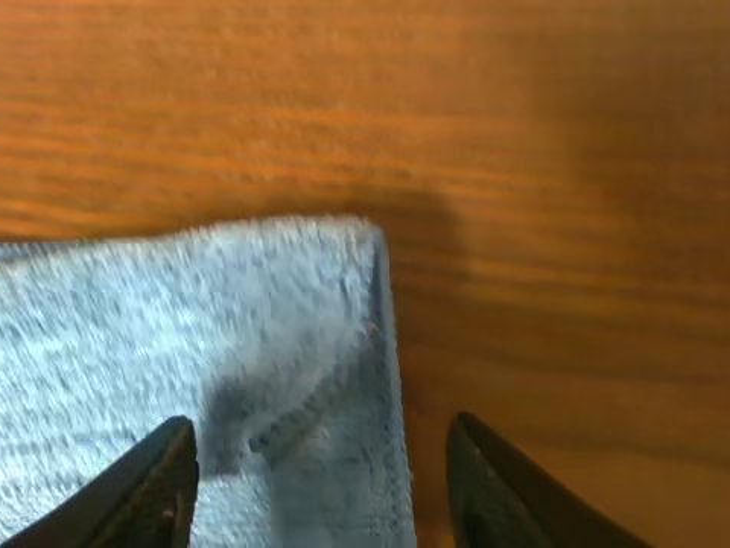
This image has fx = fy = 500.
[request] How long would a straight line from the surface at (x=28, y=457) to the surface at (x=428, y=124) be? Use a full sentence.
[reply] As the crow flies, the surface at (x=28, y=457) to the surface at (x=428, y=124) is 138 mm.
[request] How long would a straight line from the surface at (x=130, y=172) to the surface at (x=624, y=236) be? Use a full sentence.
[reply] As the crow flies, the surface at (x=130, y=172) to the surface at (x=624, y=236) is 134 mm.
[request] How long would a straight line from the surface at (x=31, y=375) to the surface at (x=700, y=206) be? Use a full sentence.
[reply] As the crow flies, the surface at (x=31, y=375) to the surface at (x=700, y=206) is 176 mm.
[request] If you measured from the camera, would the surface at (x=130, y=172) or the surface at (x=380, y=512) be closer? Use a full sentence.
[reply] Weighing the surface at (x=130, y=172) against the surface at (x=380, y=512) for camera distance, the nearer is the surface at (x=380, y=512).
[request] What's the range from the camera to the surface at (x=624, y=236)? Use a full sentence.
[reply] The distance from the camera to the surface at (x=624, y=236) is 127 mm.
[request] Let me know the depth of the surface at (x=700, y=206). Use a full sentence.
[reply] The image puts the surface at (x=700, y=206) at a depth of 128 mm.
